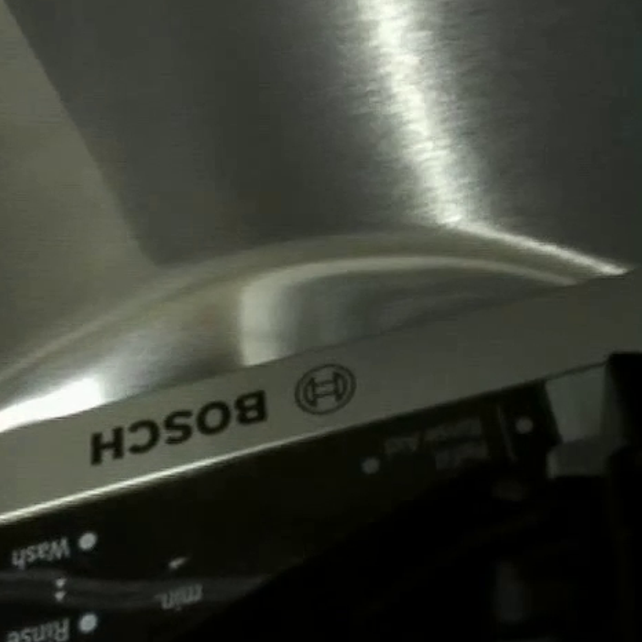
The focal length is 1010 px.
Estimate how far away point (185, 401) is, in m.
0.19
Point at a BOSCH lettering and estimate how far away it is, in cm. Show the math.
Position in the image: (166, 431)
Opposite edges: (89, 450), (265, 403)
Span in pixels = √((265 − 89)² + (450 − 403)²) = 182 px
Real span ≈ 3.4 cm
Distance from the camera = focal length × real span / span in pixels = 1010 × 3.4 / 182 = 18.9 cm
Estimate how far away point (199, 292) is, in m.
0.24
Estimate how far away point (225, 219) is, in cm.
25.4
